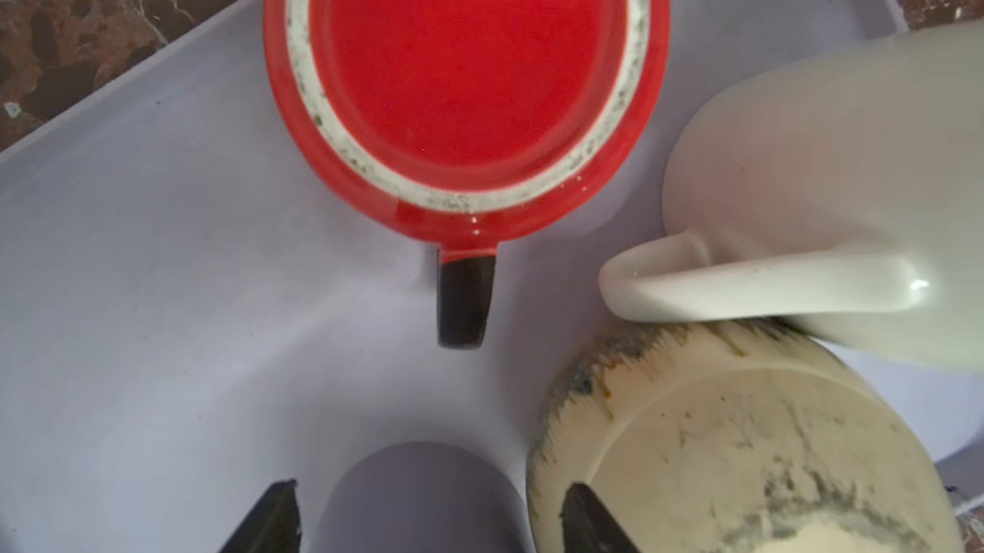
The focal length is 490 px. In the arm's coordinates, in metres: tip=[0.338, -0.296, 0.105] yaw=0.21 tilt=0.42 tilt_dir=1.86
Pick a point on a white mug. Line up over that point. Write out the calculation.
White mug: at (899, 189)
Where the gripper would land: (441, 367)
Error right in the picture ~ 0.089 m
Error up in the picture ~ 0.060 m
Picture right, in the arm's axes = (cos(yaw), sin(yaw)) = (cos(0.21), sin(0.21)) = (0.978, 0.208)
Picture up, in the arm's axes = (-sin(yaw), cos(yaw)) = (-0.208, 0.978)
Move = error right * picture right + error up * picture up = 0.089 * (0.978, 0.208) + 0.060 * (-0.208, 0.978) = (0.075, 0.077) m
Goal = tip + move = (0.338, -0.296) + (0.075, 0.077) = (0.413, -0.219) m
Distance to move = sqrt(0.075**2 + 0.077**2) = 0.107 m
Already lined up (within 0.02 m)? 0.107 >= 0.02, so no
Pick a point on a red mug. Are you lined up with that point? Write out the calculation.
Red mug: at (466, 24)
Where the gripper would land: (441, 367)
Error right in the picture ~ 0.007 m
Error up in the picture ~ 0.090 m
Picture right, in the arm's axes = (cos(yaw), sin(yaw)) = (cos(0.21), sin(0.21)) = (0.978, 0.208)
Picture up, in the arm's axes = (-sin(yaw), cos(yaw)) = (-0.208, 0.978)
Move = error right * picture right + error up * picture up = 0.007 * (0.978, 0.208) + 0.090 * (-0.208, 0.978) = (-0.012, 0.089) m
Goal = tip + move = (0.338, -0.296) + (-0.012, 0.089) = (0.326, -0.207) m
Distance to move = sqrt((-0.012)**2 + 0.089**2) = 0.090 m
Lined up (within 0.02 m)? 0.090 >= 0.02, so no
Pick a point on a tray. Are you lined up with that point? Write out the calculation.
Tray: at (134, 331)
Where the gripper would land: (441, 367)
Error right in the picture ~ -0.119 m
Error up in the picture ~ 0.013 m
Picture right, in the arm's axes = (cos(yaw), sin(yaw)) = (cos(0.21), sin(0.21)) = (0.978, 0.208)
Picture up, in the arm's axes = (-sin(yaw), cos(yaw)) = (-0.208, 0.978)
Move = error right * picture right + error up * picture up = -0.119 * (0.978, 0.208) + 0.013 * (-0.208, 0.978) = (-0.119, -0.012) m
Goal = tip + move = (0.338, -0.296) + (-0.119, -0.012) = (0.219, -0.308) m
Distance to move = sqrt((-0.119)**2 + (-0.012)**2) = 0.120 m
Lined up (within 0.02 m)? 0.120 >= 0.02, so no
